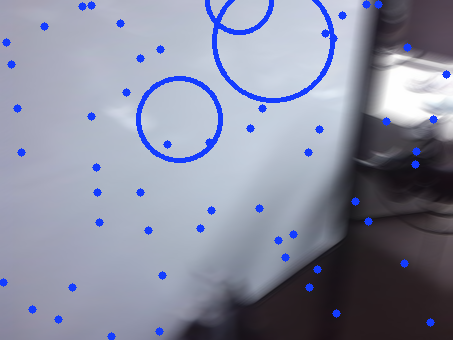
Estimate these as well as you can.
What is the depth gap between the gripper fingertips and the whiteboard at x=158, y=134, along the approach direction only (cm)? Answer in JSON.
{"result_cm": 26.3}
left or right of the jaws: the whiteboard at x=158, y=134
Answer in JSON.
{"result": "left"}
